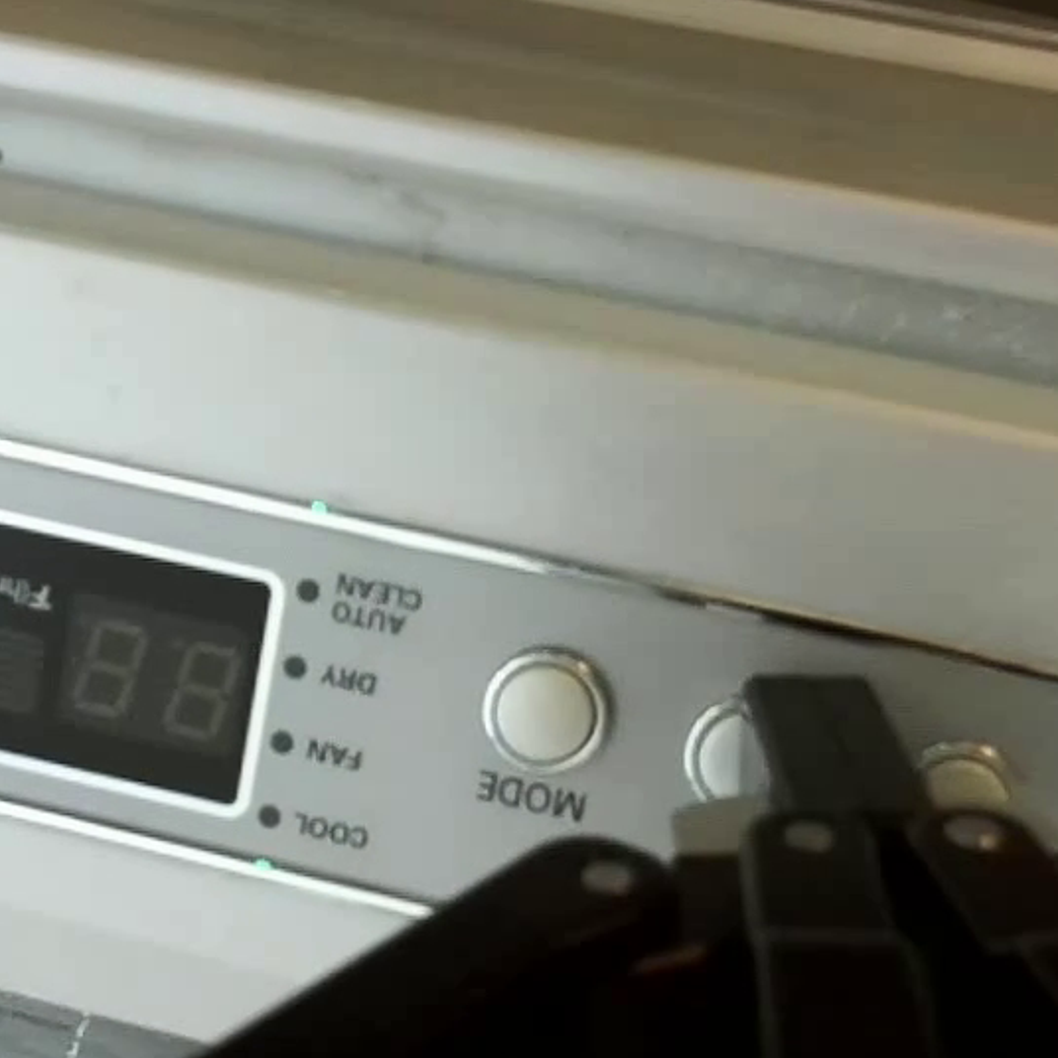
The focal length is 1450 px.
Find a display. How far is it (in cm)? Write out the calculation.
Location: (115, 630)
Edges: (80, 776), (132, 545)
Size in pixels = sqrt((132 - 80)^2 + (776 - 545)^2) = 237 px
Real size ≈ 3.2 cm
Depth = focal length * real size / size in pixels = 1450 * 3.2 / 237 = 19.6 cm
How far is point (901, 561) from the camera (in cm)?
17.4
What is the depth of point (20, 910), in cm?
19.4
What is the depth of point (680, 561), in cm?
17.7
